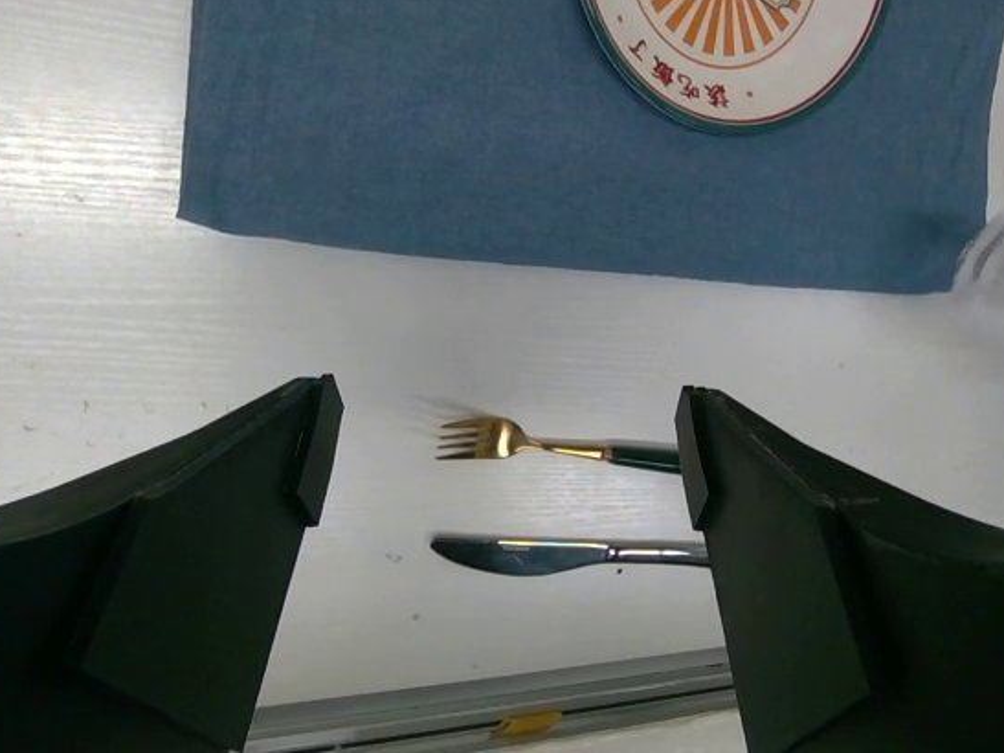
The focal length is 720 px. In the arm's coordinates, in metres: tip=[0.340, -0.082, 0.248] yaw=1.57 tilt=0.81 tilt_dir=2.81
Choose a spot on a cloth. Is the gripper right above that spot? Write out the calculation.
Cloth: pixel (408, 90)
Spot straight below the gripper: (373, 292)
Gap right in the picture ≈ 0.018 m
Gap up in the picture ≈ 0.099 m
Picture right, in the arm's axes = (cos(yaw), sin(yaw)) = (cos(1.57), sin(1.57)) = (0.001, 1.000)
Picture up, in the arm's axes = (-sin(yaw), cos(yaw)) = (-1.000, 0.001)
Move = gap right · picture right + gap up · picture up = 0.018 · (0.001, 1.000) + 0.099 · (-1.000, 0.001) = (-0.099, 0.018) m
Goal = tip + move = (0.340, -0.082) + (-0.099, 0.018) = (0.241, -0.064) m
Distance to move = √((-0.099)² + 0.018²) = 0.101 m
Lined up (within 0.02 m)? 0.101 ≥ 0.02, so no
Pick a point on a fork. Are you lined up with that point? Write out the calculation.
Fork: pixel (485, 436)
Spot straight below the gripper: (373, 292)
Gap right in the picture ≈ 0.060 m
Gap up in the picture ≈ -0.082 m
Picture right, in the arm's axes = (cos(yaw), sin(yaw)) = (cos(1.57), sin(1.57)) = (0.001, 1.000)
Picture up, in the arm's axes = (-sin(yaw), cos(yaw)) = (-1.000, 0.001)
Move = gap right · picture right + gap up · picture up = 0.060 · (0.001, 1.000) + (-0.082) · (-1.000, 0.001) = (0.082, 0.060) m
Goal = tip + move = (0.340, -0.082) + (0.082, 0.060) = (0.422, -0.022) m
Distance to move = √(0.082² + 0.060²) = 0.102 m
Lined up (within 0.02 m)? 0.102 ≥ 0.02, so no
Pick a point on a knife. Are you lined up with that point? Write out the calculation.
Knife: pixel (481, 551)
Spot straight below the gripper: (373, 292)
Gap right in the picture ≈ 0.059 m
Gap up in the picture ≈ -0.151 m
Picture right, in the arm's axes = (cos(yaw), sin(yaw)) = (cos(1.57), sin(1.57)) = (0.001, 1.000)
Picture up, in the arm's axes = (-sin(yaw), cos(yaw)) = (-1.000, 0.001)
Move = gap right · picture right + gap up · picture up = 0.059 · (0.001, 1.000) + (-0.151) · (-1.000, 0.001) = (0.151, 0.059) m
Goal = tip + move = (0.340, -0.082) + (0.151, 0.059) = (0.491, -0.023) m
Distance to move = √(0.151² + 0.059²) = 0.162 m
Lined up (within 0.02 m)? 0.162 ≥ 0.02, so no
